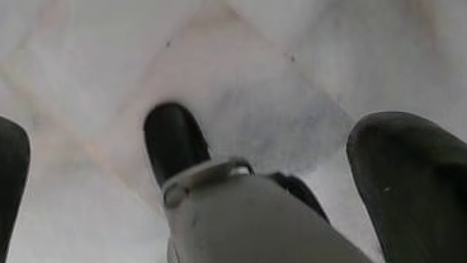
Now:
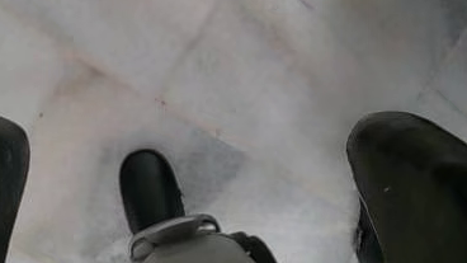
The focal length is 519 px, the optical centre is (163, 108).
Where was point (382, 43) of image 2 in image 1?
out of view
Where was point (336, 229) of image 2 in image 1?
hidden
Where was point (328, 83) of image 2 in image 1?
[460, 75]
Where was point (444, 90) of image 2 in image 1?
out of view
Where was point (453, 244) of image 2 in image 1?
on the gripper
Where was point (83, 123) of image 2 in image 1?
[207, 62]
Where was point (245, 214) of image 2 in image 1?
[346, 188]
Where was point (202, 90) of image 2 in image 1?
[333, 55]
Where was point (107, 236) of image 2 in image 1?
hidden
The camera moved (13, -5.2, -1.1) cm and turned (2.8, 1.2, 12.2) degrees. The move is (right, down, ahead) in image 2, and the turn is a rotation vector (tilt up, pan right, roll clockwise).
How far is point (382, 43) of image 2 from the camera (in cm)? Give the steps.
Match in image 1: out of view, so can't triangulate
Estimated depth ~ 65.9 cm
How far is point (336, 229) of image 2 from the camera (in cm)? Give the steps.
Match in image 1: hidden, so can't triangulate
Estimated depth ~ 66.6 cm
